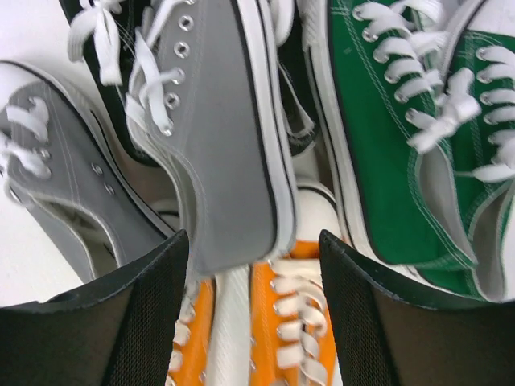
Putting the green sneaker at 394,184 and the orange shoe at 294,349 in a lunchbox without changing their sideways order in the image, on which side does the orange shoe at 294,349 end up: right or left? Answer in JSON. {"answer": "left"}
Suppose the grey shoe at 204,112 is to be moved into the green sneaker at 394,184's column of the photo. Is the needed shift toward the left? Answer in JSON. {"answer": "no"}
Picture a shutter sliding up over the image from the bottom. Which gets covered first: the green sneaker at 394,184 or the orange shoe at 294,349? Answer in JSON. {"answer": "the orange shoe"}
Were this image turned on its side counterclockwise, would the grey shoe at 204,112 be shown below or above the orange shoe at 294,349? Answer in JSON. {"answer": "below"}
Which of the orange shoe at 294,349 or the green sneaker at 394,184 survives longer if the picture is cropped upward from its bottom? Answer in JSON. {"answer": "the green sneaker"}
